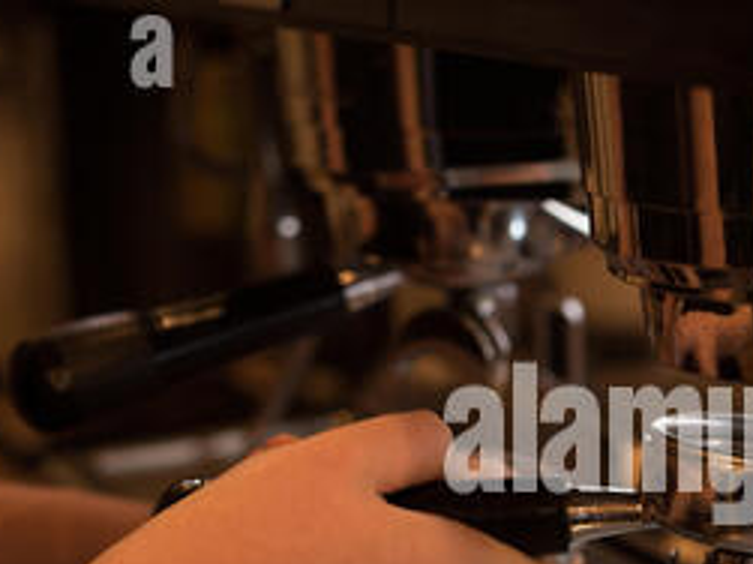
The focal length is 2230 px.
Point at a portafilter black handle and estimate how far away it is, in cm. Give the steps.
Pixel: (472, 511)
Opposite edges: (169, 487), (568, 520)
Size in the image = sqrt((568 - 169)^2 + (520 - 487)^2) = 400 px
True size ≈ 12.0 cm
Distance = focal length * true size / size in the image = 2230 * 12.0 / 400 = 66.9 cm
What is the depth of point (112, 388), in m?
0.724
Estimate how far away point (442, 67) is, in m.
0.759
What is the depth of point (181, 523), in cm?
64.2
